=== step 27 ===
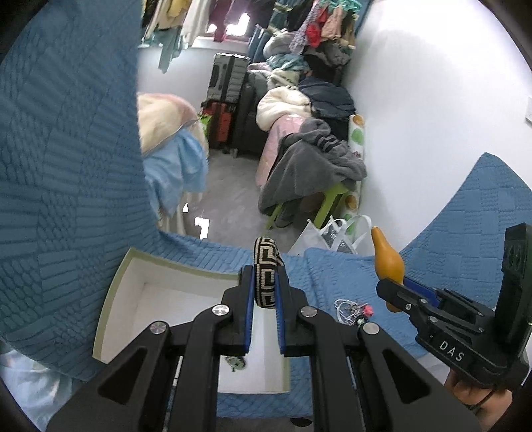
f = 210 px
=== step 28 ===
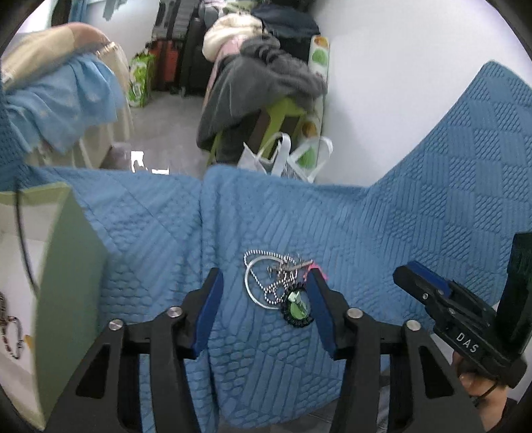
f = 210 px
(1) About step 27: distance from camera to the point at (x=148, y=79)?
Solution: 1.545 metres
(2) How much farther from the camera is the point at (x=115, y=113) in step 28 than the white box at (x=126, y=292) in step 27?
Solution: 0.178 metres
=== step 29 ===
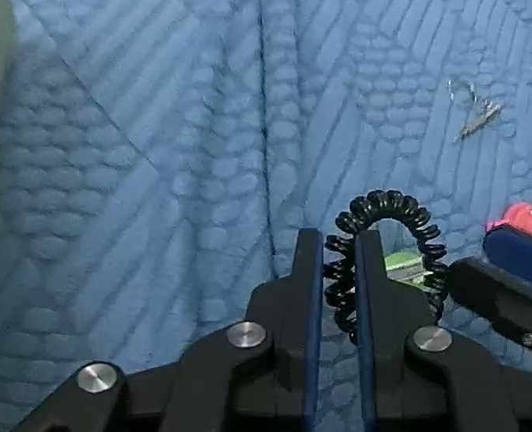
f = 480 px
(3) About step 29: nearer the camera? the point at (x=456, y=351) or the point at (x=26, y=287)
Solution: the point at (x=456, y=351)
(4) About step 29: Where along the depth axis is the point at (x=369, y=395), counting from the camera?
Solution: 0.076 metres
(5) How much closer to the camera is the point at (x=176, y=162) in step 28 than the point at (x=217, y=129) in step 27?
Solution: 0.666 metres
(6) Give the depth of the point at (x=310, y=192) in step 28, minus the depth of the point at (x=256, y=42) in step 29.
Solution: 0.155 metres
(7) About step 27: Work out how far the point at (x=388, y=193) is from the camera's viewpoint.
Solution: 0.790 metres
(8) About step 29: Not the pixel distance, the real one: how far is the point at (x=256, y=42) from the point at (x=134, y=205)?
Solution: 0.092 metres
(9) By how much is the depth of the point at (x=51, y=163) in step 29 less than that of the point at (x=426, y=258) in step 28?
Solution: 0.116 metres
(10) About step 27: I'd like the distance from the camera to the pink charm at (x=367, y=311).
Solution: 0.391 metres
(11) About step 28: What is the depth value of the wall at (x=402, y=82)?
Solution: 0.408 metres
